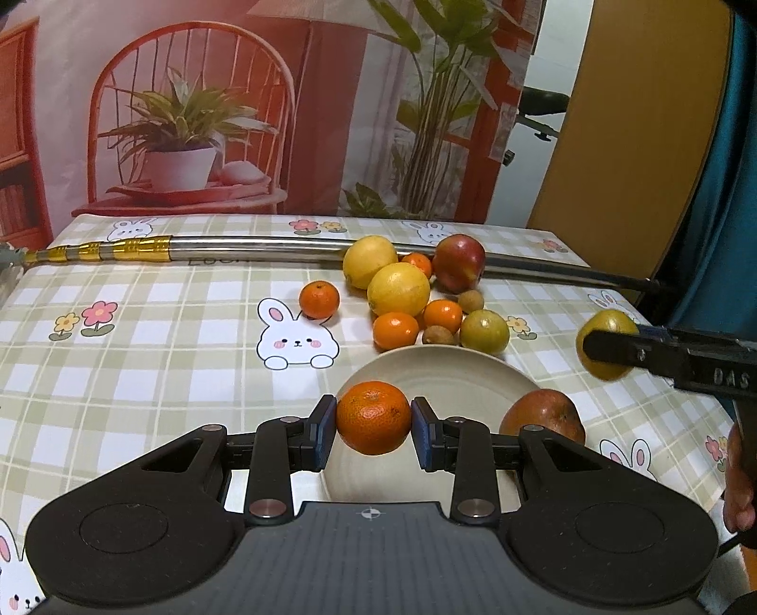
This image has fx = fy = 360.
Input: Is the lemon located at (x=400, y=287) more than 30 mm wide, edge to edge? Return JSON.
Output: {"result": true}
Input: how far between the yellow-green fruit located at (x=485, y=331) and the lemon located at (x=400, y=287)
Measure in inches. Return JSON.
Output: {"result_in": 3.2}
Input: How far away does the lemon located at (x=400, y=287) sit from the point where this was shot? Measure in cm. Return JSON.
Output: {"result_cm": 30.1}
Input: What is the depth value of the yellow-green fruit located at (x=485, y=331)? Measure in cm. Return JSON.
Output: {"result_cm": 28.3}
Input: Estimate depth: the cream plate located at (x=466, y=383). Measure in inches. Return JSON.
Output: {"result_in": 10.6}
